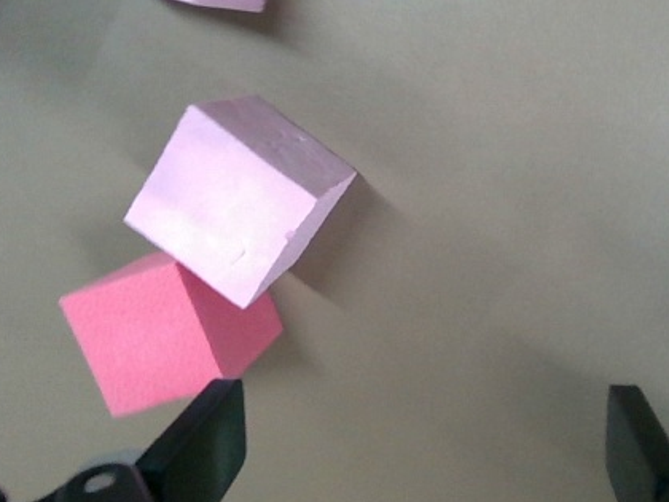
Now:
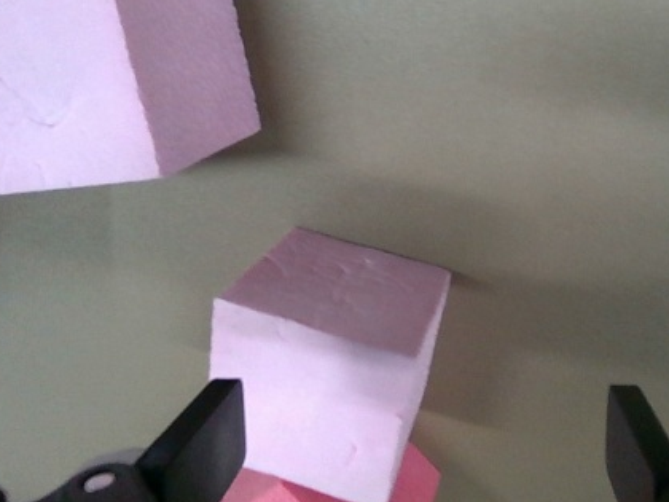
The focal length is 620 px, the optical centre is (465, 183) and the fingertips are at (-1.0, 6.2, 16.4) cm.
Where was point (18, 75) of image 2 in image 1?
out of view
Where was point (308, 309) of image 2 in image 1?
[253, 141]
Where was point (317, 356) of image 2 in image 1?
[247, 174]
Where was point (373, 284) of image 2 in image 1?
[301, 151]
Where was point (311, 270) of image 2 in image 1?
[260, 123]
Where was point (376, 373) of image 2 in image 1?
[285, 200]
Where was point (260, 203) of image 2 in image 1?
[235, 66]
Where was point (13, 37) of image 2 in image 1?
out of view
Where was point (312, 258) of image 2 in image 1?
[263, 118]
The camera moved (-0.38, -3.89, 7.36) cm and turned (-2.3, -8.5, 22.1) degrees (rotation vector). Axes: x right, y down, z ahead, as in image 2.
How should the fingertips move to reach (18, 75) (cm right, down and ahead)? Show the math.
In image 1: out of view, so can't triangulate
Estimated depth ≈ 16.6 cm
Right of the camera = (x - centre x) × depth / focal length = (18 - 465) × 16.6 / 620 = -12.0 cm
Down from the camera = (y - centre y) × depth / focal length = (75 - 183) × 16.6 / 620 = -2.9 cm
Offset = (right, down, depth) - fingertips = (-12.0, -2.9, 16.6) - (-1.0, 6.2, 16.4) = (-11.0, -9.1, 0.2) cm
Between the fingers? no
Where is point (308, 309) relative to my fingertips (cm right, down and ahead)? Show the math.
In image 1: (253, 141)
Lens distortion: small
With the camera's turn undone = (253, 141) rotated by (2.3, 8.5, -22.1) degrees = (344, 181)
Disparity in y = 181 - 309 = -128 px
Pixels from centre = 181 - 183 = -2 px
Depth = (focal length × move down - pixels from centre × move ahead) / disparity = (620 × (-3.89) - (-2) × 7.36) / (-128) = (-2411.8 - (-14.72)) / (-128) = -2397.08 / (-128) = 18.7 cm
Right of the camera = (x - centre x) × depth / focal length = (308 - 465) × 18.7 / 620 = -4.7 cm
Down from the camera = (y - centre y) × depth / focal length = (309 - 183) × 18.7 / 620 = 3.8 cm
Offset = (right, down, depth) - fingertips = (-4.7, 3.8, 18.7) - (-1.0, 6.2, 16.4) = (-3.7, -2.4, 2.3) cm
Between the fingers? no
